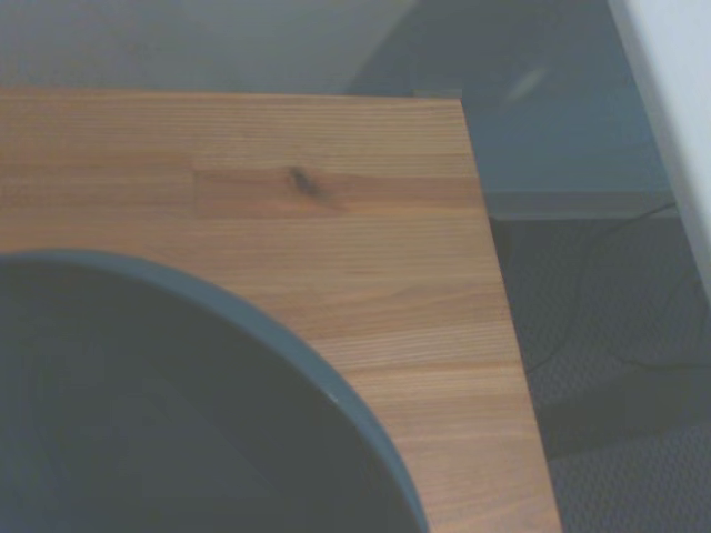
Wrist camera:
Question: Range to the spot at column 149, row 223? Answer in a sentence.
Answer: The camera sees the spot at column 149, row 223 at a depth of 14.8 inches.

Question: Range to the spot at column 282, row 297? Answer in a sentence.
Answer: The camera sees the spot at column 282, row 297 at a depth of 14.9 inches.

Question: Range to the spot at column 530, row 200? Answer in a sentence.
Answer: The camera sees the spot at column 530, row 200 at a depth of 50.6 inches.

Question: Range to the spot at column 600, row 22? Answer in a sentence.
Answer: The camera sees the spot at column 600, row 22 at a depth of 33.2 inches.

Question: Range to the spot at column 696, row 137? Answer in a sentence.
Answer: The camera sees the spot at column 696, row 137 at a depth of 18.8 inches.

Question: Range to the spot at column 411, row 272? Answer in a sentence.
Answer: The camera sees the spot at column 411, row 272 at a depth of 15.8 inches.

